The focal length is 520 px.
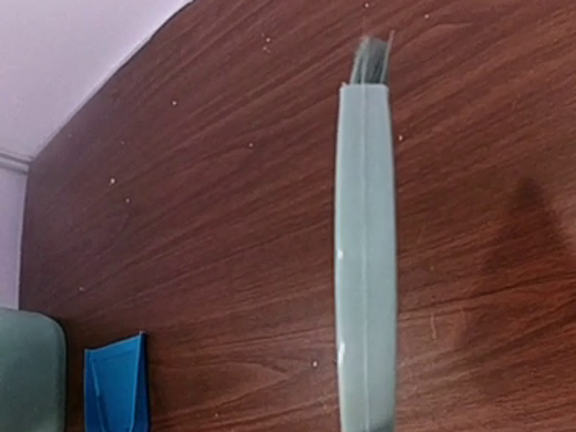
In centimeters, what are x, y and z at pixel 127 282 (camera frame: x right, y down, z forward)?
(-17.4, 7.2, 54.3)

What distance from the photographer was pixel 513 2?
0.950 feet

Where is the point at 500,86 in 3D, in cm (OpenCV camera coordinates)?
(12.7, -7.8, 28.8)

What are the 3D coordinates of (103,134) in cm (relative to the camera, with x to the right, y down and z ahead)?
(-25.1, -10.7, 66.8)

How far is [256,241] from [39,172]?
60.8 cm

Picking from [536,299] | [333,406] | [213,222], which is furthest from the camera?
[213,222]

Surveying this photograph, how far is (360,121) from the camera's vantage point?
10.1cm

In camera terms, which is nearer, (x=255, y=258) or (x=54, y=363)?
(x=255, y=258)

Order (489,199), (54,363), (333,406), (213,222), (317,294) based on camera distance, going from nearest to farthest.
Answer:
(489,199), (333,406), (317,294), (213,222), (54,363)

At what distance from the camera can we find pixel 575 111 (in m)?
0.252

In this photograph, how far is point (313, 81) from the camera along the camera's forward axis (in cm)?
40.1

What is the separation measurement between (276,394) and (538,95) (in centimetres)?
26.9

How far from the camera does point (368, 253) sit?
86 millimetres

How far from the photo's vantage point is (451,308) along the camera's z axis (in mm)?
285

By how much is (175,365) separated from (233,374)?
83mm

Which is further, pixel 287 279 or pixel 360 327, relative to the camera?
pixel 287 279

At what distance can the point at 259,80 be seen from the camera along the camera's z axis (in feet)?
1.476

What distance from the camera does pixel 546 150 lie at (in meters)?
0.261

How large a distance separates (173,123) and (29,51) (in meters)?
0.318

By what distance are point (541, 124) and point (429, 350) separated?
0.478 feet

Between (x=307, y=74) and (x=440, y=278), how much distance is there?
20.3 centimetres

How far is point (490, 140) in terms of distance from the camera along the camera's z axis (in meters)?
0.287
